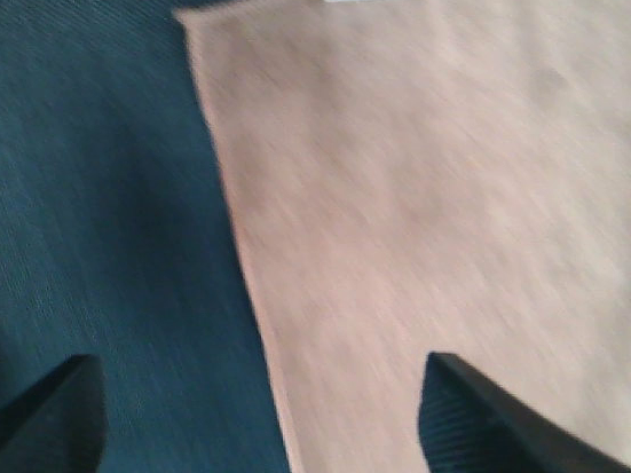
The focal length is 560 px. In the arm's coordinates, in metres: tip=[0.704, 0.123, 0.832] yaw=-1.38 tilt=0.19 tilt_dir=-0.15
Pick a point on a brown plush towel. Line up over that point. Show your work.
Brown plush towel: at (423, 150)
Going straight down, the gripper lands at: (241, 282)
Error right in the image: about 0.069 m
Error up in the image: about 0.051 m
Image right, in the arm's axes = (cos(yaw), sin(yaw)) = (cos(-1.38), sin(-1.38)) = (0.190, -0.982)
Image up, in the arm's axes = (-sin(yaw), cos(yaw)) = (0.982, 0.190)
Move = error right * image right + error up * image up = 0.069 * (0.190, -0.982) + 0.051 * (0.982, 0.190) = (0.063, -0.058) m
New position = tip + move = (0.704, 0.123) + (0.063, -0.058) = (0.767, 0.065) m
Length of the move = sqrt(0.063^2 + (-0.058)^2) = 0.086 m
Lined up before moving (within 0.02 m)? 0.086 >= 0.02, so no
